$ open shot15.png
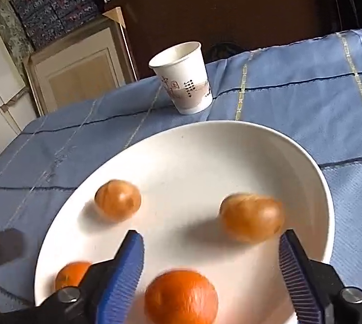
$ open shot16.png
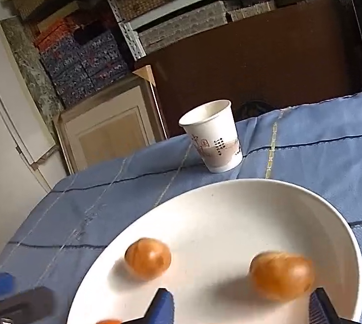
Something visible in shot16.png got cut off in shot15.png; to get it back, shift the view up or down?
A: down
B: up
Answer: B: up
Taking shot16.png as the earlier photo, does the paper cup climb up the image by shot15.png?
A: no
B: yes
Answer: B: yes
